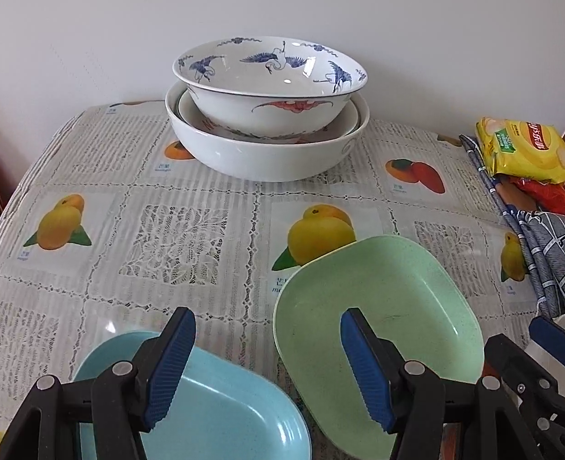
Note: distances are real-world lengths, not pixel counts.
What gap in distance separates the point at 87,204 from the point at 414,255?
299 millimetres

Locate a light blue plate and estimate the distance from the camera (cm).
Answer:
(222,435), 13.1 cm

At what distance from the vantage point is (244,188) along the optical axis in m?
0.260

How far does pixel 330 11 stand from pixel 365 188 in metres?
0.235

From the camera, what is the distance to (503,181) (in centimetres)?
32.7

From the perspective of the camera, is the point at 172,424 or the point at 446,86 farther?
the point at 446,86

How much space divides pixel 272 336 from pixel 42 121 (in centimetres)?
51.4

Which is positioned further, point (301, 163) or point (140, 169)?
point (140, 169)

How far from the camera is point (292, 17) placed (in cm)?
28.1

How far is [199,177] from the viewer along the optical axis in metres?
0.262

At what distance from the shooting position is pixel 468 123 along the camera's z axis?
15.17 inches

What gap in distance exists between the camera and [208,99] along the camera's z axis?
198mm

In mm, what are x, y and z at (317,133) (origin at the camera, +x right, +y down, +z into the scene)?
(31, -83, 233)

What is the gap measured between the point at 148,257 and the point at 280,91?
233 millimetres

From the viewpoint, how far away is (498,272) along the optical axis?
23.9cm

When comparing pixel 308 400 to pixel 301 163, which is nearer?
pixel 308 400

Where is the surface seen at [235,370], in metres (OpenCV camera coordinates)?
(-0.025, 0.076, 0.137)

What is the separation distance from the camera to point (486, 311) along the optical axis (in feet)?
0.684
